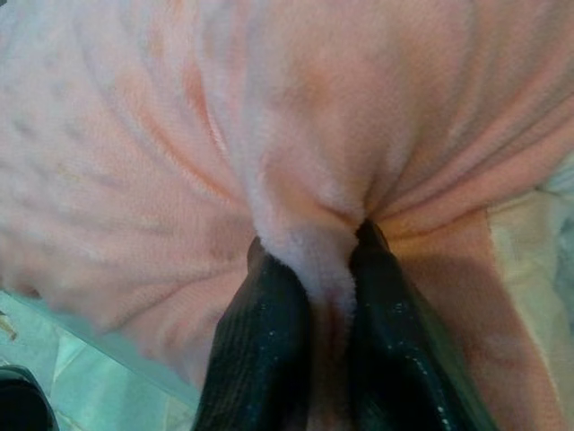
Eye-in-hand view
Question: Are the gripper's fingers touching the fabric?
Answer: Yes, the two fingers are pinching a fold of the fabric between them.

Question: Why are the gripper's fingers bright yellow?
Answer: The gripper's fingers aren't bright yellow; they are dark, nearly black.

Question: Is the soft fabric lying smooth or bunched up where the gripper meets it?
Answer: Bunched up

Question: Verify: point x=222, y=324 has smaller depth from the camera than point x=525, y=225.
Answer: yes

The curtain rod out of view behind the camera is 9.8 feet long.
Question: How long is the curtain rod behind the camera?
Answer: The curtain rod is 9.8 feet long.

